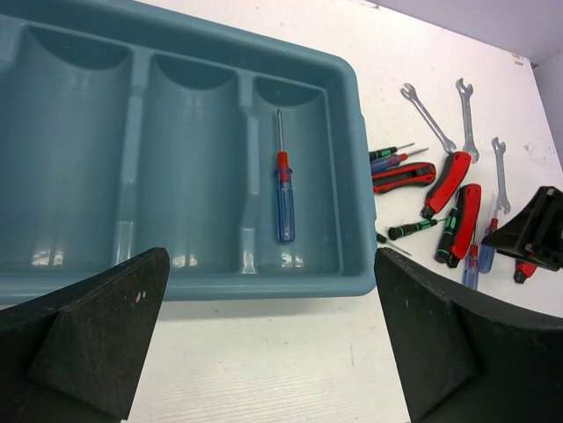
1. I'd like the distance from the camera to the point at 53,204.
Roughly 33 centimeters
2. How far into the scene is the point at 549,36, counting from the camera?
Roughly 75 centimeters
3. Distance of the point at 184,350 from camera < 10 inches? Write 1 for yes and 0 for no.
0
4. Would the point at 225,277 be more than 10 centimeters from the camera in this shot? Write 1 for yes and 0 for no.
1
